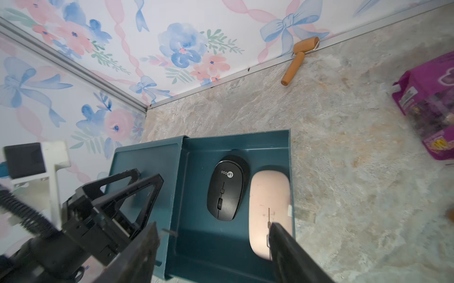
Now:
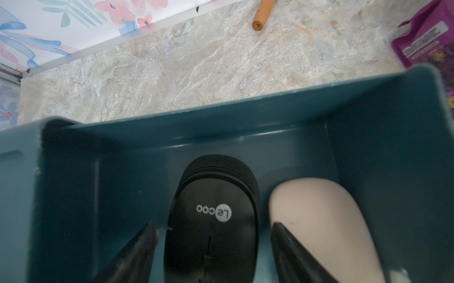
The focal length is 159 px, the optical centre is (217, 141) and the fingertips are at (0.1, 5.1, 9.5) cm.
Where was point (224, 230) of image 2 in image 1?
[229, 180]
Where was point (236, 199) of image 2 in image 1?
[235, 170]
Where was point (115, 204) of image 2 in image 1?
[191, 173]
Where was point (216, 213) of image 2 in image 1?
[227, 174]
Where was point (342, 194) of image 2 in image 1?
[282, 177]
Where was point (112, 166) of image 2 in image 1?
[192, 157]
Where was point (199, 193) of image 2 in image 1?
[222, 166]
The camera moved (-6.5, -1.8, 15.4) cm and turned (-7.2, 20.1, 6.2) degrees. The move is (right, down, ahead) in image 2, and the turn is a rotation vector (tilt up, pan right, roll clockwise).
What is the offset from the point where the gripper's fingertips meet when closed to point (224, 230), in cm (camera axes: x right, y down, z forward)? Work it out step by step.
Match in image 1: (229, 180)
Lens distortion: small
Corrected for the turn = (229, 180) rotated by (7.2, -20.1, -6.2) degrees = (176, 162)
Disparity in y = 162 - 230 = -68 px
Pixels from centre = 162 - 141 = 21 px
Depth = (focal length * move down - pixels from centre * move ahead) / disparity = (159 * (-1.8) - 21 * 15.4) / (-68) = (-286.2 - 323.4) / (-68) = -609.6 / (-68) = 9.0 cm
Right of the camera: about 0.4 cm
Down from the camera: about 4.7 cm
Offset = (right, down, depth) - fingertips = (0.4, 4.7, 9.0) - (0.1, 5.1, 9.5) = (0.3, -0.4, -0.5) cm
Between the fingers? yes
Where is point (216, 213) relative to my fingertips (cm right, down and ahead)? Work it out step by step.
Match in image 1: (227, 174)
Lens distortion: small
Corrected for the turn = (227, 174) rotated by (7.2, -20.1, -6.2) degrees = (173, 156)
Disparity in y = 156 - 213 = -57 px
Pixels from centre = 156 - 141 = 15 px
Depth = (focal length * move down - pixels from centre * move ahead) / disparity = (159 * (-1.8) - 15 * 15.4) / (-57) = (-286.2 - 231) / (-57) = -517.2 / (-57) = 9.1 cm
Right of the camera: about -0.1 cm
Down from the camera: about 3.9 cm
Offset = (right, down, depth) - fingertips = (-0.1, 3.9, 9.1) - (0.1, 5.1, 9.5) = (-0.2, -1.2, -0.4) cm
Between the fingers? maybe
